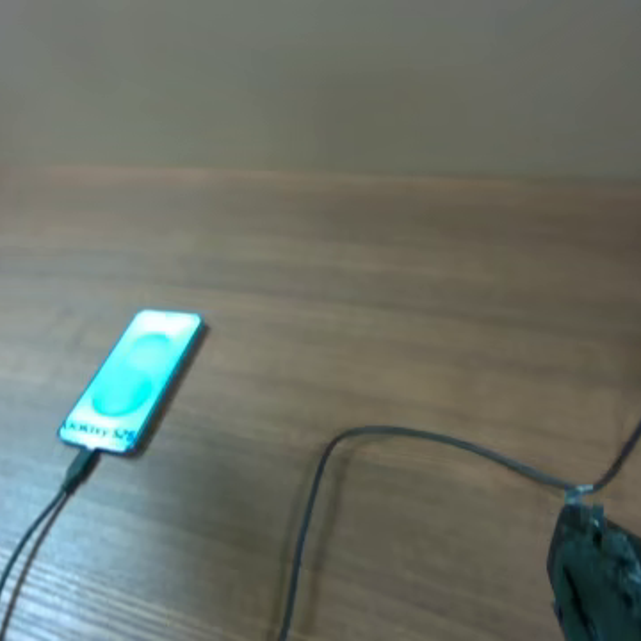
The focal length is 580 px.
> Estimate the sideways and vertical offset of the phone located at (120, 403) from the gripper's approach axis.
left 12 cm, then down 18 cm
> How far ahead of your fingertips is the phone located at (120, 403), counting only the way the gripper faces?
31 cm
